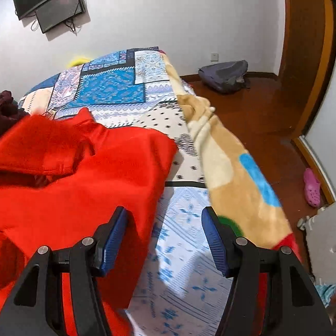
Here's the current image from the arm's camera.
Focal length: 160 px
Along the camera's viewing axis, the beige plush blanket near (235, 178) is 195 millimetres out.
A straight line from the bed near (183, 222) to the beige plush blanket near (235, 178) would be 98 millimetres long.
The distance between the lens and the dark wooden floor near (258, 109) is 1121 millimetres.
